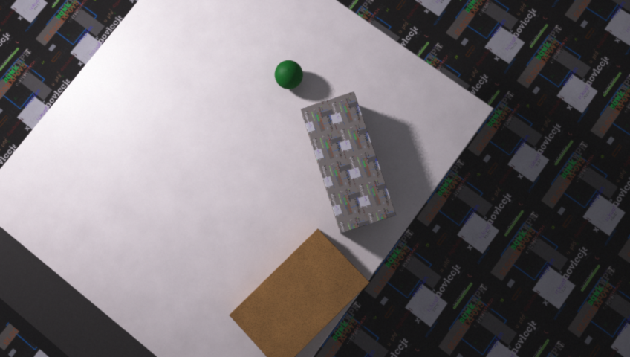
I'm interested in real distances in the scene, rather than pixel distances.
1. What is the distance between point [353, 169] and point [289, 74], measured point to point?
approx. 9.1in
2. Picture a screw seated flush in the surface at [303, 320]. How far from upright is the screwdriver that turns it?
approx. 0°
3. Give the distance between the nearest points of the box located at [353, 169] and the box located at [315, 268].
approx. 1.0in
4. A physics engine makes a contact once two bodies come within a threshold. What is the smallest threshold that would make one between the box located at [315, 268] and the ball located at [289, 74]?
approx. 11.4in
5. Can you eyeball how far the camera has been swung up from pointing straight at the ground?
approx. 7°
